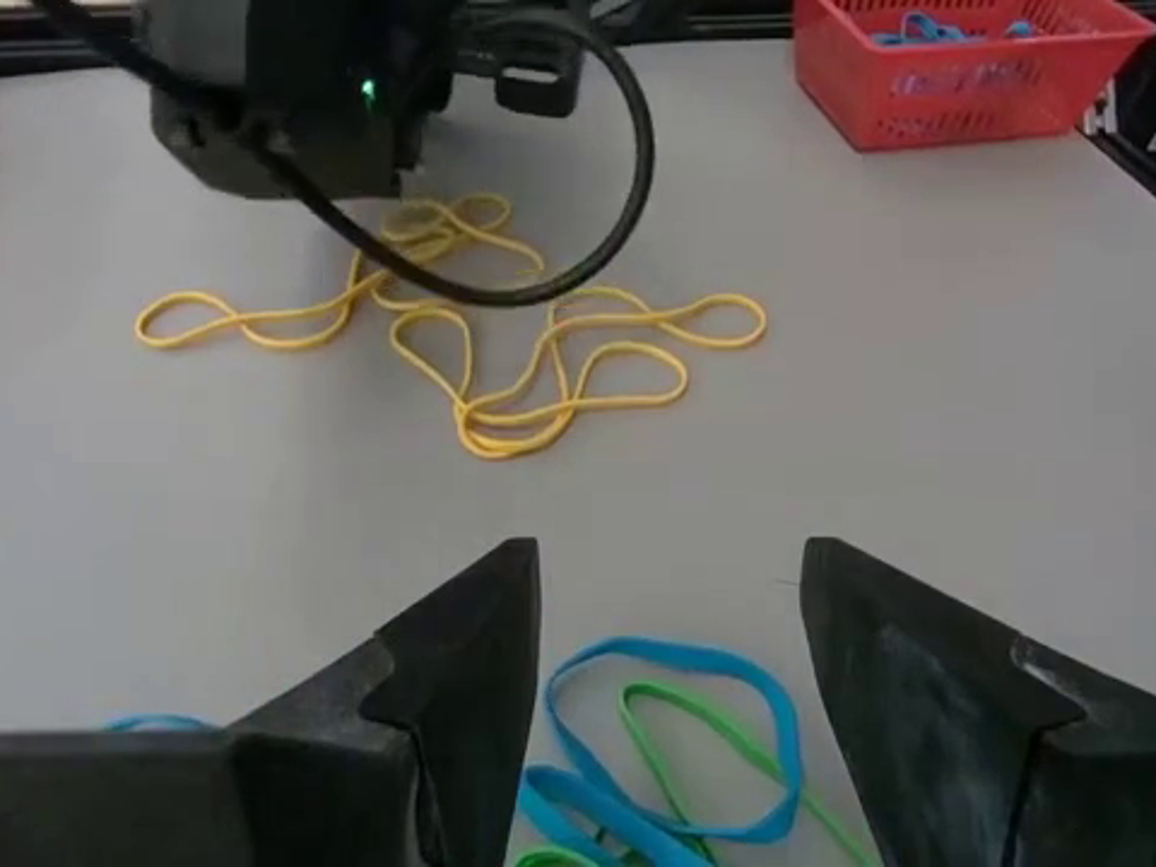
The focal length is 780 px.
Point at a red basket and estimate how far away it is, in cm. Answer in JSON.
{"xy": [986, 87], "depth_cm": 38.2}
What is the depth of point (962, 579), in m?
0.230
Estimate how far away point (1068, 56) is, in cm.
37.7
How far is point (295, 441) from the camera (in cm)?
25.8
